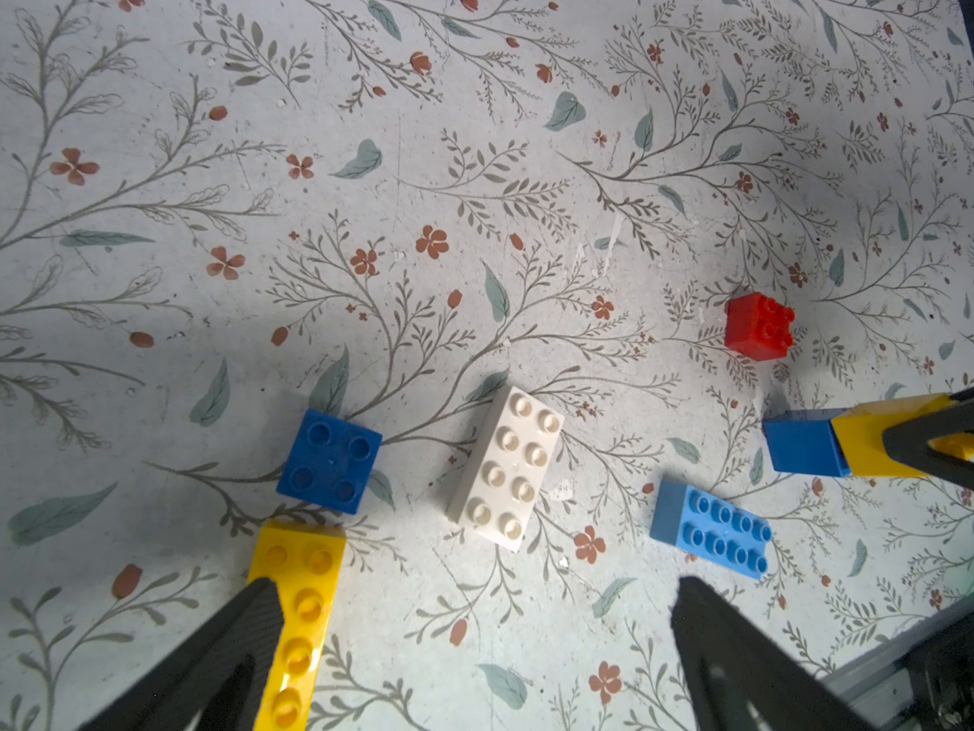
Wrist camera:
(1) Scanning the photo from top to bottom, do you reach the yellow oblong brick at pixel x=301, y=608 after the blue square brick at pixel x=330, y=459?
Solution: yes
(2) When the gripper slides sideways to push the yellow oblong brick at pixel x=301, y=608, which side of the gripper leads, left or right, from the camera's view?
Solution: left
